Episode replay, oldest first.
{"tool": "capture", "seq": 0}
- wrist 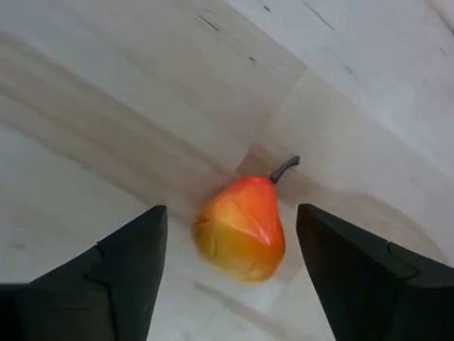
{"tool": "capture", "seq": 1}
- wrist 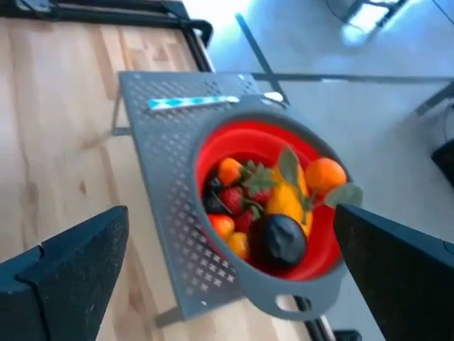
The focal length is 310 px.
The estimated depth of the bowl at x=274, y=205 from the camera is 339mm.
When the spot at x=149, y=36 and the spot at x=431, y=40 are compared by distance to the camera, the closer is the spot at x=149, y=36.
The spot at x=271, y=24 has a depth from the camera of 2568mm.
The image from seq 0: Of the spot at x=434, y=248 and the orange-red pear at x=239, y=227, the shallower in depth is the orange-red pear at x=239, y=227.
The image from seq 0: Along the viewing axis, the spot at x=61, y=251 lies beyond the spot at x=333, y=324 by 21mm.
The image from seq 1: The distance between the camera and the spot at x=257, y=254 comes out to 293mm.
